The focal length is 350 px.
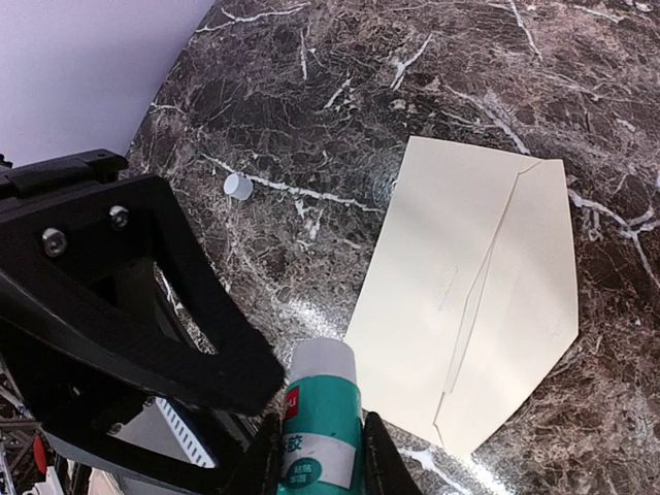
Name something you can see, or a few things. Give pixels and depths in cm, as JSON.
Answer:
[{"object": "envelope", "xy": [443, 268], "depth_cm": 24.3}, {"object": "teal-and-white glue stick", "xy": [323, 413], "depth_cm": 8.4}]

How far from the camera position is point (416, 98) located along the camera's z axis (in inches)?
11.00

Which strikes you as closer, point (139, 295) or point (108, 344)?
point (108, 344)

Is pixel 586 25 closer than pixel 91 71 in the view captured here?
Yes

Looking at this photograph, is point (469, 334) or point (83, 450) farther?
point (469, 334)

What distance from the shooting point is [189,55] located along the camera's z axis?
535 millimetres

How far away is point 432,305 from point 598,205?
0.461 feet

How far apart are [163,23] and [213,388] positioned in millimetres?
700

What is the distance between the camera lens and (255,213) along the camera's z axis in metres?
0.362

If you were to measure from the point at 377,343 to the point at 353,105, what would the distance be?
0.704 feet

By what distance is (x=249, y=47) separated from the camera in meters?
0.431

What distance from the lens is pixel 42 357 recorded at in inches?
3.40

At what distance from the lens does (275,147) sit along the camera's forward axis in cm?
36.2

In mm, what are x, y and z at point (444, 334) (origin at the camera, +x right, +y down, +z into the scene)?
(88, 61, 234)

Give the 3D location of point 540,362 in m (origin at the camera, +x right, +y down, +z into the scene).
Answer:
(0.145, 0.075, 0.193)

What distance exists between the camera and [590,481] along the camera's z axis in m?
0.155

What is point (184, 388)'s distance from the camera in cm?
6.3

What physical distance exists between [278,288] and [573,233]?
252mm
